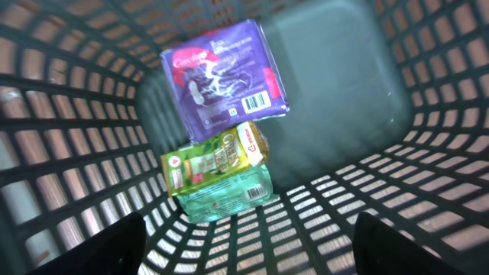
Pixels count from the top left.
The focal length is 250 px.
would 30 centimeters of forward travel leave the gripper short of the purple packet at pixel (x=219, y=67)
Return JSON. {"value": false}
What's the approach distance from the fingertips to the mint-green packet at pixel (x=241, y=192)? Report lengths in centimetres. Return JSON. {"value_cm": 19.3}
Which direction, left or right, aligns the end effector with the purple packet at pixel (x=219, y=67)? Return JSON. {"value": "left"}
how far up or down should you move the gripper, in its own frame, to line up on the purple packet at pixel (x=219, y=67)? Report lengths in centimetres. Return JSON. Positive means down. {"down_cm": -1.7}
